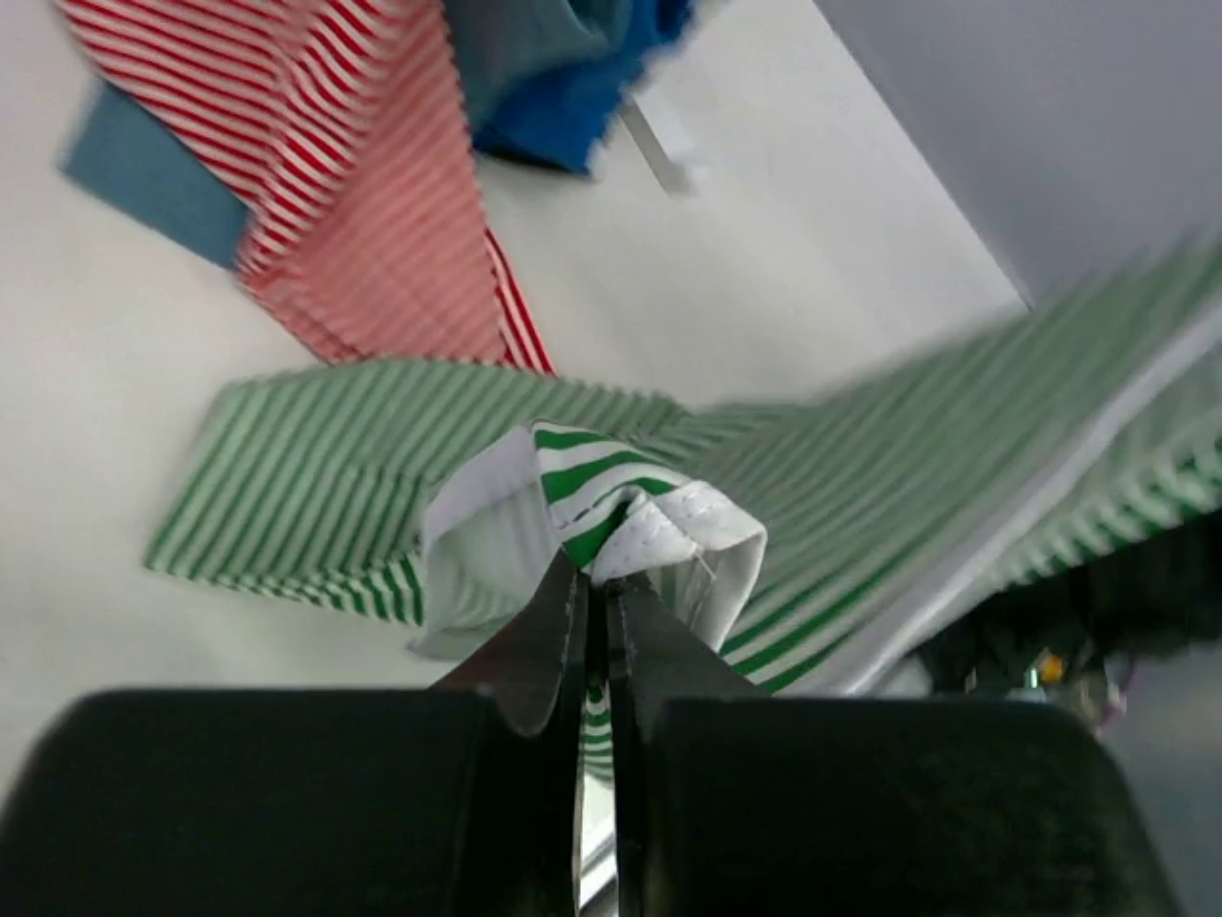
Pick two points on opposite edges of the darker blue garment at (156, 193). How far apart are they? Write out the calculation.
Real size ≈ 4.6 cm
Edges: (141, 220), (184, 146)
Size in the image = √((184 - 141)² + (220 - 146)²) = 86 px
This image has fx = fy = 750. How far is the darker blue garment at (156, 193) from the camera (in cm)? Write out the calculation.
Depth = focal length · real size / size in the image = 750 · 4.6 / 86 = 40.1 cm
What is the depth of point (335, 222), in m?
0.378
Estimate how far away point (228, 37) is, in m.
0.373
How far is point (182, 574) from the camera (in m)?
0.336
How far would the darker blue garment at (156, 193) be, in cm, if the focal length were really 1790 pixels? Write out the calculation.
Depth = focal length · real size / size in the image = 1790 · 4.6 / 86 = 95.7 cm
